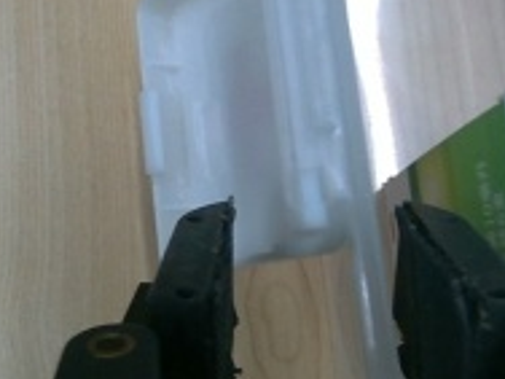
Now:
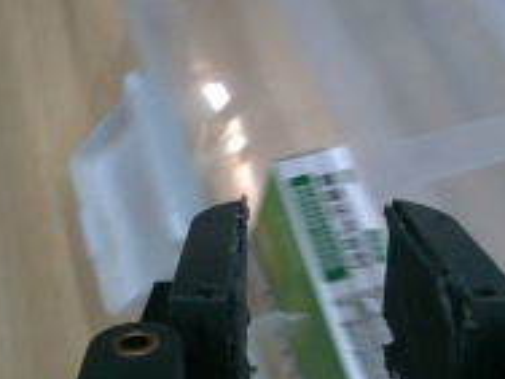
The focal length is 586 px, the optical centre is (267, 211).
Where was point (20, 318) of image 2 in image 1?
[79, 209]
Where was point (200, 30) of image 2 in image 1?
out of view
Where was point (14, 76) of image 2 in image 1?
out of view
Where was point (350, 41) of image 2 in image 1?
out of view
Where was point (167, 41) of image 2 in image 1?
out of view
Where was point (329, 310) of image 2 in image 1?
out of view
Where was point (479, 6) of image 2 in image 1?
out of view
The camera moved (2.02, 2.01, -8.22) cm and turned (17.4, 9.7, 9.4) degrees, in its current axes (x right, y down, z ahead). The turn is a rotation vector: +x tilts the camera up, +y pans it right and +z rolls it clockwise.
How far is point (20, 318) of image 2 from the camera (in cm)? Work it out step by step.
Same point in image 1: (79, 209)
Lens distortion: small
Without the rotation = (79, 209) rotated by (-17.4, -9.7, -9.4) degrees = (-35, 444)
Shift in y = 444 − 318 = 126 px
Pixels from centre = 444 − 211 = 233 px
Depth = (focal length × move down − pixels from centre × move ahead) ÷ shift = (586 × 2.01 − 233 × (-8.22)) ÷ 126 = (1177.86 − (-1915.26)) ÷ 126 = 3093.12 ÷ 126 = 24.5 cm
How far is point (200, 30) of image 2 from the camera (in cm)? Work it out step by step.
Same point in image 1: out of view, so can't triangulate
Estimated depth ≈ 32.2 cm
